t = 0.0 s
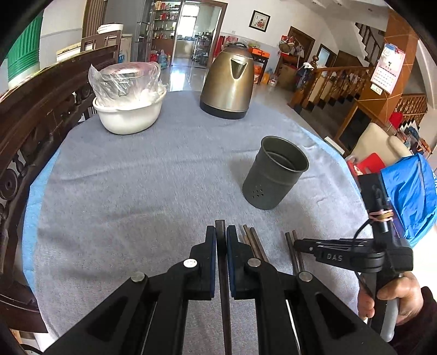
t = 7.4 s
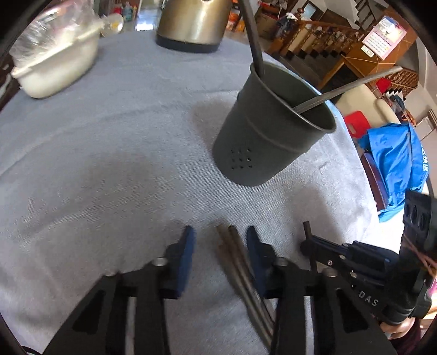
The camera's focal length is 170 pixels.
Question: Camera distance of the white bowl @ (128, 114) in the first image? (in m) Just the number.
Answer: 0.279

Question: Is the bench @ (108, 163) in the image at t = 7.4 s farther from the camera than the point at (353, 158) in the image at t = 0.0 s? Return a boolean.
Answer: False

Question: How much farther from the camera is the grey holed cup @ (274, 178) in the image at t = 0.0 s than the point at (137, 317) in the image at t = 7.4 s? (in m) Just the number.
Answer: 0.176

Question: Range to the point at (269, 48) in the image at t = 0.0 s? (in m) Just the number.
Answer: 3.110

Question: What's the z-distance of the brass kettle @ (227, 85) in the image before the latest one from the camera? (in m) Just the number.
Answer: 0.386

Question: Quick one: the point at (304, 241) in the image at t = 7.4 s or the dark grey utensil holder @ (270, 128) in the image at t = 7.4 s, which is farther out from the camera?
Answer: point at (304, 241) in the image at t = 7.4 s

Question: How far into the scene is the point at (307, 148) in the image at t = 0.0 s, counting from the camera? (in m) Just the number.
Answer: 0.459

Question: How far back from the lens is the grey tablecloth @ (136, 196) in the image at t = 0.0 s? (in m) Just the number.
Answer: 0.238

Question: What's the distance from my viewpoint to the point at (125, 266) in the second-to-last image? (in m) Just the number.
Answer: 0.169

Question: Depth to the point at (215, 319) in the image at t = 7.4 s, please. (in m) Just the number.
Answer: 0.108

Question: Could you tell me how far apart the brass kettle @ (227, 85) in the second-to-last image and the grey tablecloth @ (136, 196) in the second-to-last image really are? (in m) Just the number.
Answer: 0.356

